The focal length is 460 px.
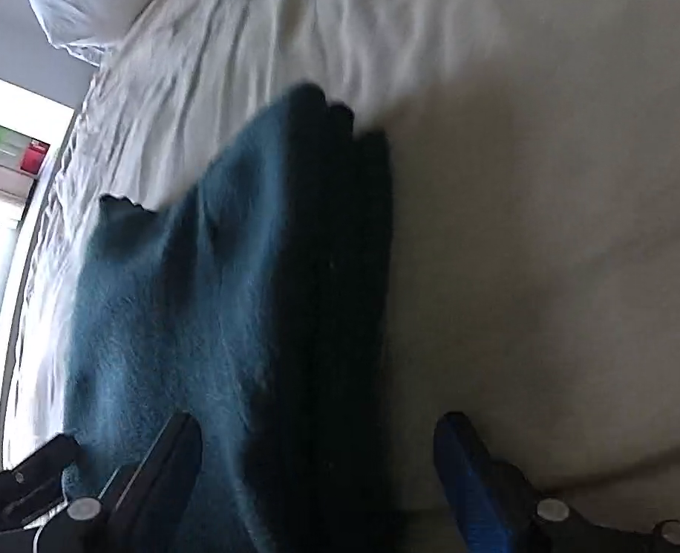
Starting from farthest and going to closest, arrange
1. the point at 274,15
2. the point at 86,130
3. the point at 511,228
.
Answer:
the point at 86,130
the point at 274,15
the point at 511,228

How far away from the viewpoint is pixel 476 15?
0.159 metres

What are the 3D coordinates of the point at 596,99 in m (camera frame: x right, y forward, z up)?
(0.078, 0.115, 0.054)

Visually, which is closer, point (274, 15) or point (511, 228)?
point (511, 228)

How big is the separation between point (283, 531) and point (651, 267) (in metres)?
0.117

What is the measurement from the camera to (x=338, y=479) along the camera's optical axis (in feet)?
0.395

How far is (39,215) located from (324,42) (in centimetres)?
161.4

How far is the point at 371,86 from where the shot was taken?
19.1 cm

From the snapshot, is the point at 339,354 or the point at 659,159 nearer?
the point at 659,159

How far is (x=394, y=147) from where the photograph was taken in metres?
0.169

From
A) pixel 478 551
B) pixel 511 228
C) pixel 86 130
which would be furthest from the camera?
pixel 86 130

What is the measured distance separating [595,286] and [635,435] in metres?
0.038

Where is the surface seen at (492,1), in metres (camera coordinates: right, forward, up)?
(0.063, 0.155, 0.113)

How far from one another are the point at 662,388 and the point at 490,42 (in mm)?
132

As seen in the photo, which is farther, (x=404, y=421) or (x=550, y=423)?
(x=404, y=421)

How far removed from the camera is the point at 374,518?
0.120 meters

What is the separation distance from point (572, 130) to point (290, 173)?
91 mm

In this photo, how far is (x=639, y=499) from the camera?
78 mm

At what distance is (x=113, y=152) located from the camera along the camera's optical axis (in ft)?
1.783

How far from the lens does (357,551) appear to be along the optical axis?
113 millimetres

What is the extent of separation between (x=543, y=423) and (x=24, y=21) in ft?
8.148

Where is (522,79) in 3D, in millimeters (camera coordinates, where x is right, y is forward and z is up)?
(62, 136, 67)

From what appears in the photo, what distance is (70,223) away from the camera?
0.599m
